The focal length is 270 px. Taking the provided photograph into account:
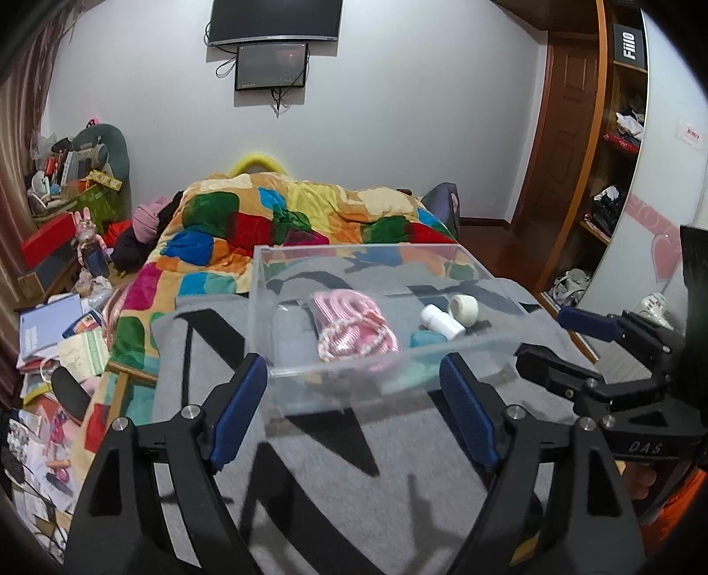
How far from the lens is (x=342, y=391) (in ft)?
0.639

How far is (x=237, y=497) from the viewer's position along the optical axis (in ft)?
0.456

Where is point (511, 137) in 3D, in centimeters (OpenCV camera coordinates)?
(134.8, -127.6, 178.6)

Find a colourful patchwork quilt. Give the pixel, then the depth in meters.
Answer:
(283, 221), 0.759 meters

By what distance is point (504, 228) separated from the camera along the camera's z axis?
92.65 inches

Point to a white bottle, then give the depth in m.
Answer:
[443,322], 0.281 m

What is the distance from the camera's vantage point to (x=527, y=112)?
1649 millimetres

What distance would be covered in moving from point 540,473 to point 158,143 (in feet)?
6.450

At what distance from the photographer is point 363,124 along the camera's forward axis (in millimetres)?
1507

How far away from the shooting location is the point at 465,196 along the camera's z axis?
6.747 feet

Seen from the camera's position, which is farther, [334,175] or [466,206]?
[466,206]

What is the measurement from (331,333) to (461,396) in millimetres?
141

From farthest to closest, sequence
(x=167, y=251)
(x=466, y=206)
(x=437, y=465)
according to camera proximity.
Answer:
(x=466, y=206) > (x=167, y=251) > (x=437, y=465)

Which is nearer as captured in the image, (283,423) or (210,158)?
(283,423)

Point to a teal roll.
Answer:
(427, 341)

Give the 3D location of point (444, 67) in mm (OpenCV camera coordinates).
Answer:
(618, -1494, 1330)

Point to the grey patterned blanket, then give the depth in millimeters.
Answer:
(345,478), 167 millimeters

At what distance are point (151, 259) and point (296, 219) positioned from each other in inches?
17.41

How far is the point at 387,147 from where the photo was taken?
164.7cm

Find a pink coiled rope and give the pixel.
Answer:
(354, 325)

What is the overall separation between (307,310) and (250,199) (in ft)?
1.708

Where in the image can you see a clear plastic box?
[283, 283]

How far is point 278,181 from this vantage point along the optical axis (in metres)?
0.816
